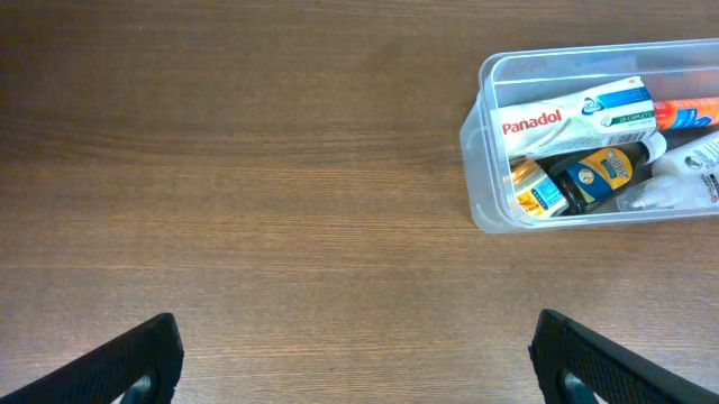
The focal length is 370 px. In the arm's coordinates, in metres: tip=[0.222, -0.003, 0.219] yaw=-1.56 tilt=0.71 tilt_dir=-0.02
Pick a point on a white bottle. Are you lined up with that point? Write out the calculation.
White bottle: at (682, 186)
Going straight down, the gripper lands at: (352, 308)
Gap right in the picture ≈ 0.290 m
Gap up in the picture ≈ 0.107 m
Picture right, in the arm's axes = (cos(yaw), sin(yaw)) = (cos(-1.56), sin(-1.56)) = (0.011, -1.000)
Picture up, in the arm's axes = (-sin(yaw), cos(yaw)) = (1.000, 0.011)
Move = gap right × picture right + gap up × picture up = 0.290 × (0.011, -1.000) + 0.107 × (1.000, 0.011) = (0.110, -0.289) m
New position = tip + move = (0.222, -0.003) + (0.110, -0.289) = (0.332, -0.292) m
Length of the move = √(0.110² + (-0.289)²) = 0.309 m
Lined up (within 0.02 m)? 0.309 ≥ 0.02, so no
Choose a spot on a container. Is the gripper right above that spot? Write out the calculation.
Container: at (530, 76)
Going straight down, the gripper lands at: (352, 308)
Gap right in the picture ≈ 0.144 m
Gap up in the picture ≈ 0.186 m
Picture right, in the arm's axes = (cos(yaw), sin(yaw)) = (cos(-1.56), sin(-1.56)) = (0.011, -1.000)
Picture up, in the arm's axes = (-sin(yaw), cos(yaw)) = (1.000, 0.011)
Move = gap right × picture right + gap up × picture up = 0.144 × (0.011, -1.000) + 0.186 × (1.000, 0.011) = (0.188, -0.142) m
New position = tip + move = (0.222, -0.003) + (0.188, -0.142) = (0.410, -0.145) m
Length of the move = √(0.188² + (-0.142)²) = 0.236 m
Lined up (within 0.02 m)? 0.236 ≥ 0.02, so no
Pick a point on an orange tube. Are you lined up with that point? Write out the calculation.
Orange tube: at (692, 112)
Going straight down, the gripper lands at: (352, 308)
Gap right in the picture ≈ 0.317 m
Gap up in the picture ≈ 0.181 m
Picture right, in the arm's axes = (cos(yaw), sin(yaw)) = (cos(-1.56), sin(-1.56)) = (0.011, -1.000)
Picture up, in the arm's axes = (-sin(yaw), cos(yaw)) = (1.000, 0.011)
Move = gap right × picture right + gap up × picture up = 0.317 × (0.011, -1.000) + 0.181 × (1.000, 0.011) = (0.184, -0.315) m
New position = tip + move = (0.222, -0.003) + (0.184, -0.315) = (0.406, -0.318) m
Length of the move = √(0.184² + (-0.315)²) = 0.365 m
Lined up (within 0.02 m)? 0.365 ≥ 0.02, so no
